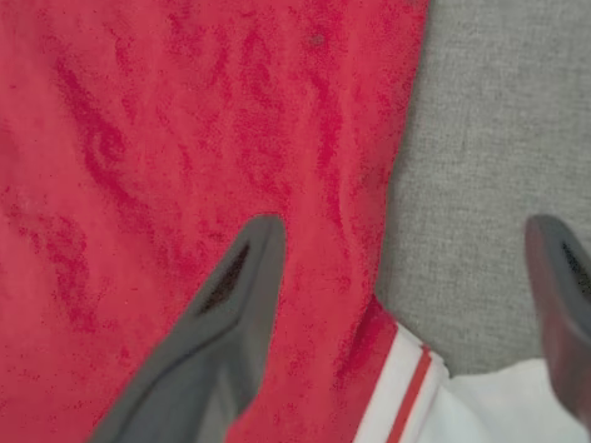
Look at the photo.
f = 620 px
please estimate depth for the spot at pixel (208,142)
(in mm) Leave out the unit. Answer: 240
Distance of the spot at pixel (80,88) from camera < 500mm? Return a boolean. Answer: True
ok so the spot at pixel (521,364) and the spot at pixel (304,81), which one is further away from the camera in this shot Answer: spot at pixel (304,81)
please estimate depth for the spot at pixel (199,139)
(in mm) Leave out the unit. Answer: 241
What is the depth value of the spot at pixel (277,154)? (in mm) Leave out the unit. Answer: 229
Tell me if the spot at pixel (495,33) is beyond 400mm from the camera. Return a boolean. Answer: False
